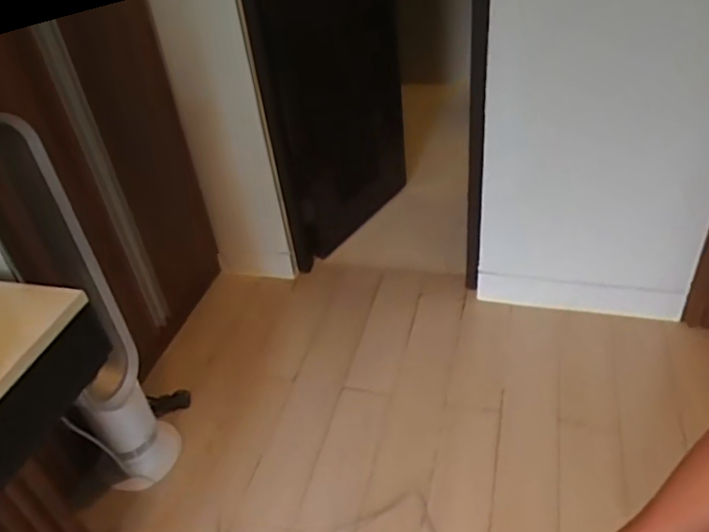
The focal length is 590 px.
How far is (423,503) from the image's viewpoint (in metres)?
1.416

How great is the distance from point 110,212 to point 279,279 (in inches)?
26.47

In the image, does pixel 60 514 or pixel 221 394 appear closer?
pixel 60 514

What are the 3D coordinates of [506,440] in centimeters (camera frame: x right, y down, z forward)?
(39.6, 45.6, 155.8)

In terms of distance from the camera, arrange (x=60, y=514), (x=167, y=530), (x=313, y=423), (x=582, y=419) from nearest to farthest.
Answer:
(x=60, y=514)
(x=167, y=530)
(x=582, y=419)
(x=313, y=423)

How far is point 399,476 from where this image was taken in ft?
4.738

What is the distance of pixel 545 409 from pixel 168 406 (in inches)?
42.33

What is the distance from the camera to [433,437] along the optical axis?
153.0 cm

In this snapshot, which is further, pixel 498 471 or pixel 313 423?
pixel 313 423

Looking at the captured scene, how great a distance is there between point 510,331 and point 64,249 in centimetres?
137.1

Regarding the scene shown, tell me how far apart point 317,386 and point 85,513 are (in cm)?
74.2

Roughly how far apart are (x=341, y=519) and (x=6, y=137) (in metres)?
1.063

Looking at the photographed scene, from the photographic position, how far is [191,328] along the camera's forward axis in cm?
180.1

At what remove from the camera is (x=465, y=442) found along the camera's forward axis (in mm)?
1533

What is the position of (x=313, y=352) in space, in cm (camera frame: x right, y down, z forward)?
(-13.6, 28.4, 194.8)

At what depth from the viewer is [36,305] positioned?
1.004 m

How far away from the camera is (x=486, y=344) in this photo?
195.3 cm

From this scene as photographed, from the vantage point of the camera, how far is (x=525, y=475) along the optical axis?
4.928 feet

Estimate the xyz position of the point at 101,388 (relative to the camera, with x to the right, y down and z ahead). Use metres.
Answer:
(-0.601, 0.290, 1.402)

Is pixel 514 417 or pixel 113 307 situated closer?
pixel 113 307

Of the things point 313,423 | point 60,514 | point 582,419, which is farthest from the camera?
point 313,423

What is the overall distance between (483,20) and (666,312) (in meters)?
1.133

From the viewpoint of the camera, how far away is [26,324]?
1.003 meters
